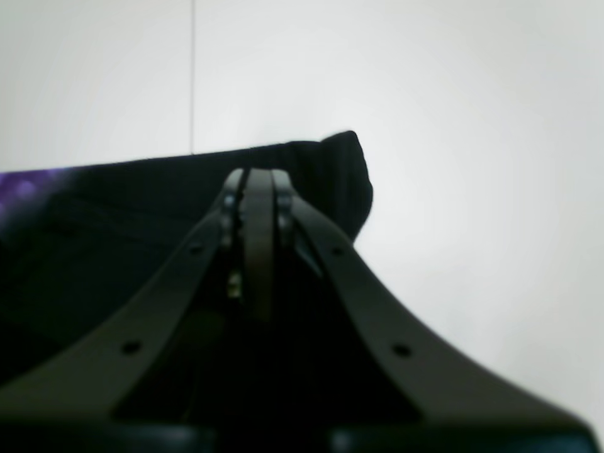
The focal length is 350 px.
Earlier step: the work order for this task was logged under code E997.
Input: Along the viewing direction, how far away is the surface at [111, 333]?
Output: 5.8 centimeters.
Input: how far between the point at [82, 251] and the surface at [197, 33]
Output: 17.2 centimeters.
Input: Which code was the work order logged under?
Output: E997
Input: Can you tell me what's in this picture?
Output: A close-up view shows a piece of dark fabric on a pale surface, with dark gripper fingers reaching over it from the bottom of the frame.
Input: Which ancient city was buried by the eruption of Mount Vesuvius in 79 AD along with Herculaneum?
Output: The city of Pompeii was buried by that eruption.
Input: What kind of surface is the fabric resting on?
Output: It is resting on a plain, smooth, whitish surface.
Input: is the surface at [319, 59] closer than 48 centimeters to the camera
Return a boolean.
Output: True
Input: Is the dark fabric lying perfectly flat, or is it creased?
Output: Creased
